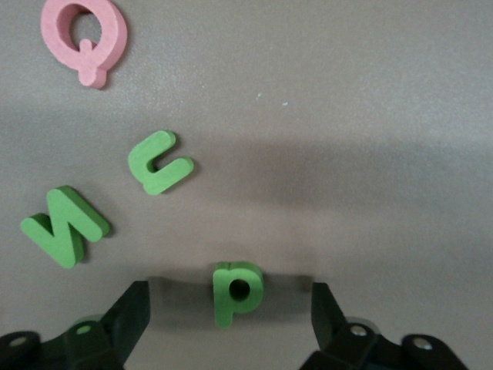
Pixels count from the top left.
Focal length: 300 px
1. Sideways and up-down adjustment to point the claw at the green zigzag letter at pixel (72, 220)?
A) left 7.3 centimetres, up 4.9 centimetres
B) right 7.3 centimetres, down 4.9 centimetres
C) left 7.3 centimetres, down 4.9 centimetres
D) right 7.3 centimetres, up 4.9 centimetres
A) left 7.3 centimetres, up 4.9 centimetres
